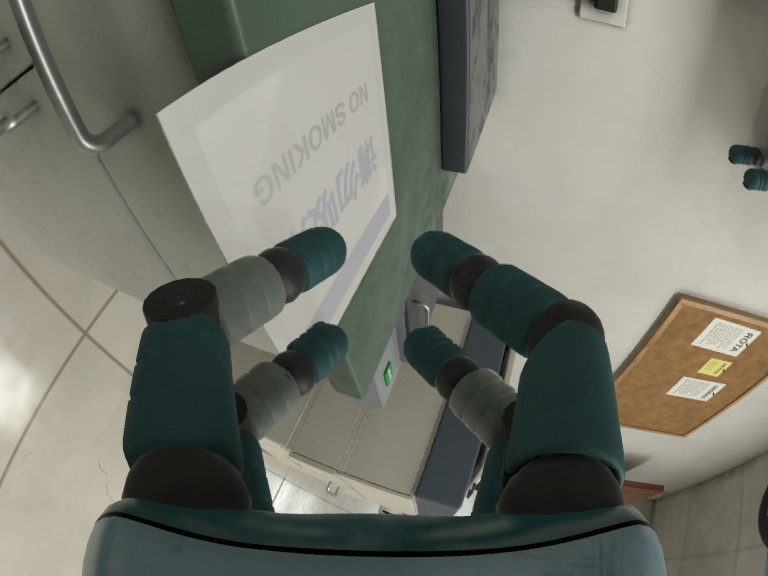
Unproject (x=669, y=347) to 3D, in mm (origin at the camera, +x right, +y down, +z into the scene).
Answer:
(908, 189, 953)

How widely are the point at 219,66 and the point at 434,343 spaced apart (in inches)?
4.81

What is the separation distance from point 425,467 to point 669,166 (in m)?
0.888

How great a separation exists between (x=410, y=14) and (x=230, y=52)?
0.576 ft

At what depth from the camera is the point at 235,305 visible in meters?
0.080

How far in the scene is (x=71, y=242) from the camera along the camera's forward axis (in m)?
0.376

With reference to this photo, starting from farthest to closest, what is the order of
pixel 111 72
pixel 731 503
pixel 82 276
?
pixel 731 503 → pixel 82 276 → pixel 111 72

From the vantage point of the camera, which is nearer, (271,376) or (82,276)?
(271,376)

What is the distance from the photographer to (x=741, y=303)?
2.375 feet

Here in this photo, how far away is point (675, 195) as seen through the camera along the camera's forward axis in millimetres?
633

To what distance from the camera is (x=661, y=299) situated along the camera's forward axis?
85.5 cm

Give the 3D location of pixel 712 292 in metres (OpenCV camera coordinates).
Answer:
(0.892, 0.012, 0.753)

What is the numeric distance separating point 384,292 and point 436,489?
72.1 centimetres

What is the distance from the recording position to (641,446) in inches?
61.31

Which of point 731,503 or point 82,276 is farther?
point 731,503

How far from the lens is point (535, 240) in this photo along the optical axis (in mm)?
897

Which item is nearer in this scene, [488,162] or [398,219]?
[398,219]

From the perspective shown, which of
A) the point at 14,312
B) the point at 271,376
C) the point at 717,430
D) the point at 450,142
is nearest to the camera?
the point at 271,376

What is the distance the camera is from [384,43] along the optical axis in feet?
0.630

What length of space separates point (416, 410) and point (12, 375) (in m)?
1.022

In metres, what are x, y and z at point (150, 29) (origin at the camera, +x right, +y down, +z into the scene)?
(-0.100, -0.111, 0.113)

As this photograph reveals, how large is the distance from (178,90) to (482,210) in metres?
0.832

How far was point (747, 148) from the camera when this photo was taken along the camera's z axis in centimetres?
18.8
